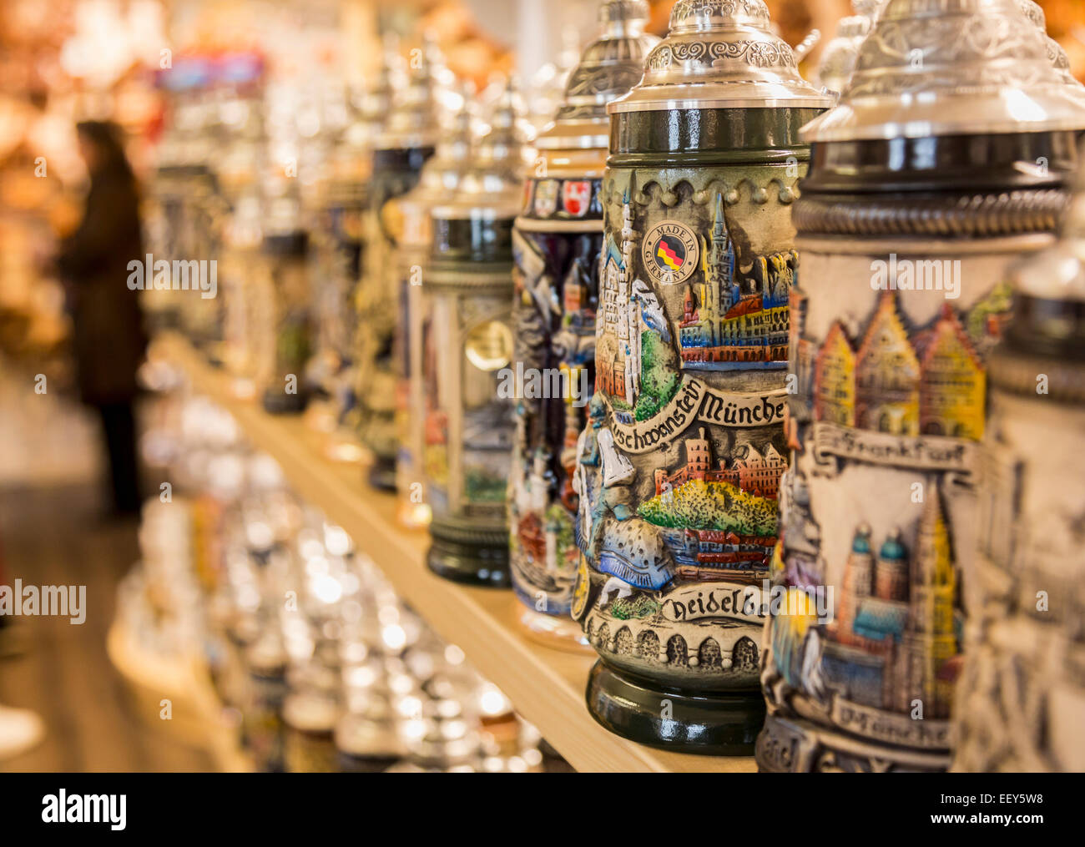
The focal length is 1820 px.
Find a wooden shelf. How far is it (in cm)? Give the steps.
Location: (443, 600)
Edges: (161, 340), (751, 769)
Size in the image = √((751 - 161)² + (769 - 340)²) = 729 px
Real size ≈ 85.8 cm
Depth = focal length × real size / size in the image = 1820 × 85.8 / 729 = 214.2 cm
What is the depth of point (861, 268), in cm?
149.1
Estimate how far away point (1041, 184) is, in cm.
145.9
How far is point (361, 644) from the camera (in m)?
3.186
